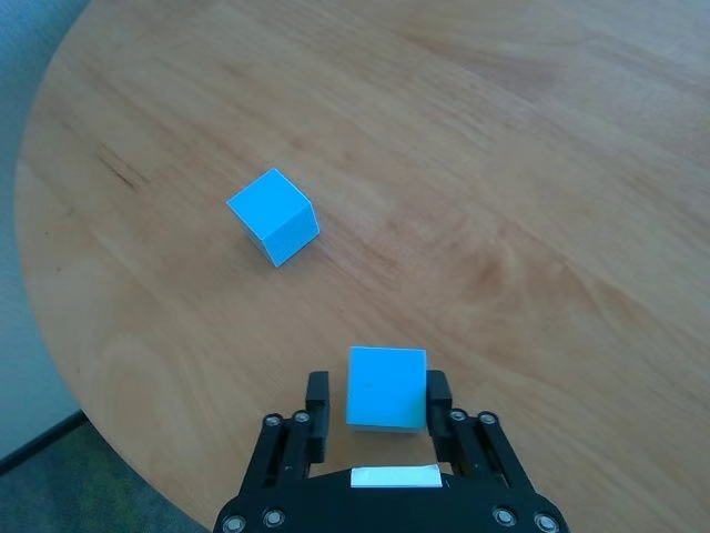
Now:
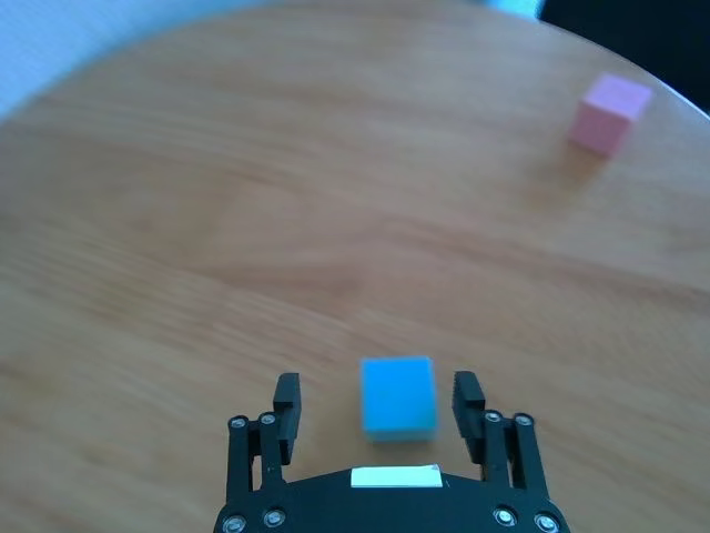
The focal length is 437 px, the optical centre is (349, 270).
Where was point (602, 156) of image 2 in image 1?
out of view
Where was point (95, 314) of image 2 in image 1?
[311, 49]
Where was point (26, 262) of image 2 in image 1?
out of view
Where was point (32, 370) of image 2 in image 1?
[254, 75]
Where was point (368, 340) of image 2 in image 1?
[551, 122]
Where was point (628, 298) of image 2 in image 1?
out of view
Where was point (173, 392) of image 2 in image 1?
[370, 117]
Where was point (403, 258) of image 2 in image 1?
[601, 68]
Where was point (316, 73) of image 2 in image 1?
out of view
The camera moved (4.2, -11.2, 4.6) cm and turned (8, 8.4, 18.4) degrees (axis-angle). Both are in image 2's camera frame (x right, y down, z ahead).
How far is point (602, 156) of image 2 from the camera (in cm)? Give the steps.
Match in image 1: out of view, so can't triangulate
Depth ≈ 27.0 cm
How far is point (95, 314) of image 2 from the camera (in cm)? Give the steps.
Match in image 1: (311, 49)
Lens distortion: small
Without the rotation = (311, 49) rotated by (-8, -8.4, -18.4) degrees = (192, 146)
Shift in y = 146 - 314 = -168 px
Pixels from centre = 146 - 270 = -124 px
Depth = (focal length × move down - pixels from centre × move ahead) / shift = (437 × (-11.2) - (-124) × 4.6) / (-168) = (-4894.4 - (-570.4)) / (-168) = -4324 / (-168) = 25.7 cm
